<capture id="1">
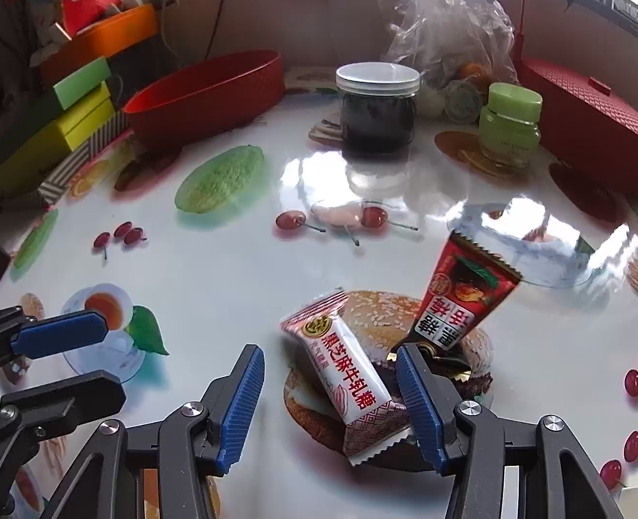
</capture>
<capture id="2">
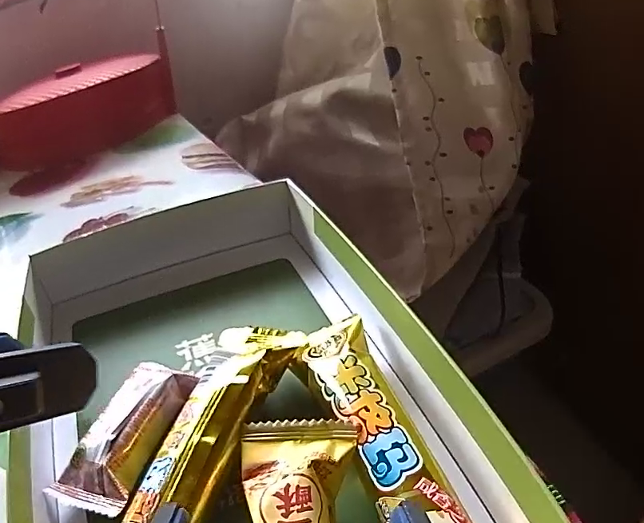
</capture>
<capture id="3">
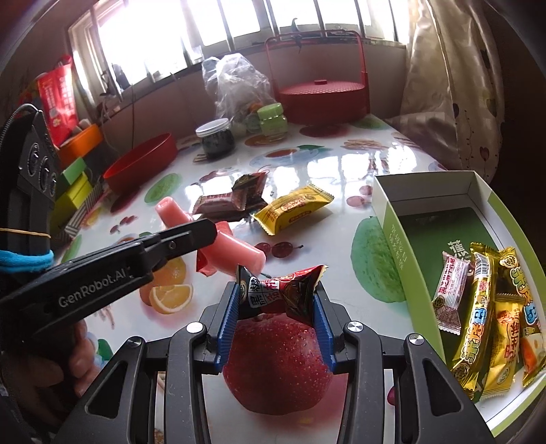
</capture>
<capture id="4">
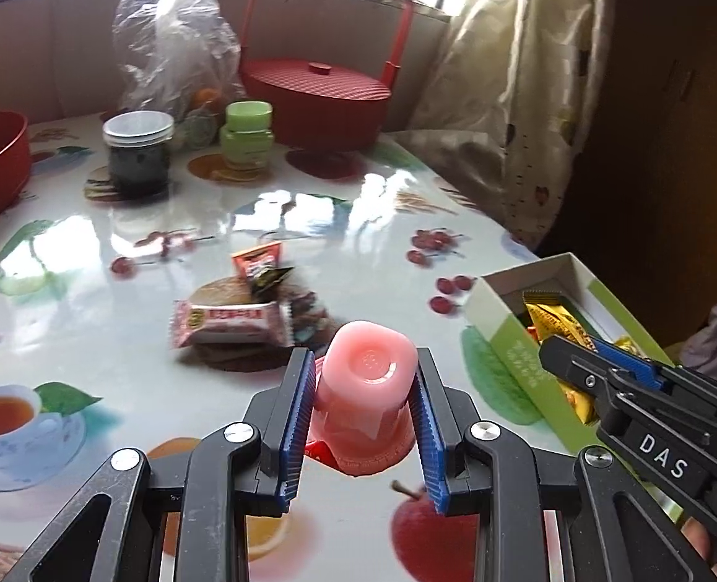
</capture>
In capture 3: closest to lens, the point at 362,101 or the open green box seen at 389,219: open green box seen at 389,219
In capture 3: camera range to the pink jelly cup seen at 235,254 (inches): 5.8
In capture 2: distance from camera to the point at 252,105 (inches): 30.3
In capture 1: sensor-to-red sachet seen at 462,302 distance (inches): 4.1
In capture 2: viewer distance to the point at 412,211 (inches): 23.9
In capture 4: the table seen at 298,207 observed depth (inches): 13.7
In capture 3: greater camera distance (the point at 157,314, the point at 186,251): point at 157,314
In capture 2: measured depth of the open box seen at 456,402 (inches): 6.0
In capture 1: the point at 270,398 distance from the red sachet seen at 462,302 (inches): 3.6
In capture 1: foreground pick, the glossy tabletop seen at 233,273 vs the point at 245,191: glossy tabletop seen at 233,273
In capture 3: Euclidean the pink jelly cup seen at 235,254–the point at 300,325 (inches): 2.7
